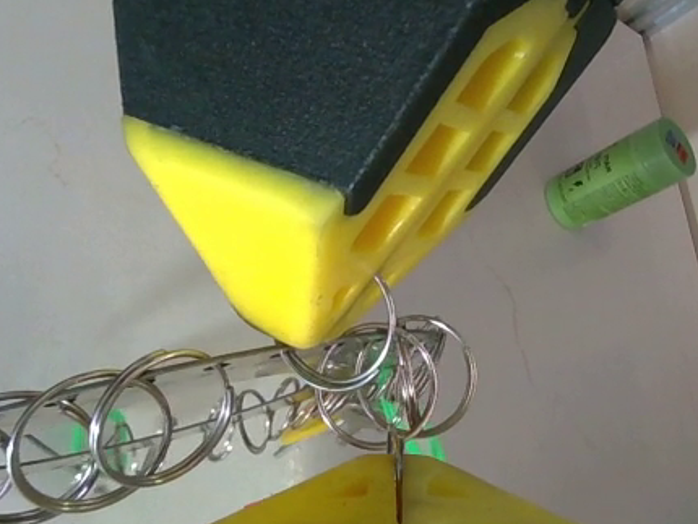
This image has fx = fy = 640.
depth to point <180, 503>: 28.4 cm
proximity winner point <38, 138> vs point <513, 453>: point <38, 138>
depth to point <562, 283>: 49.4 cm
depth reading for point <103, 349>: 29.0 cm
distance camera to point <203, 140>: 8.0 cm
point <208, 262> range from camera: 9.8 cm
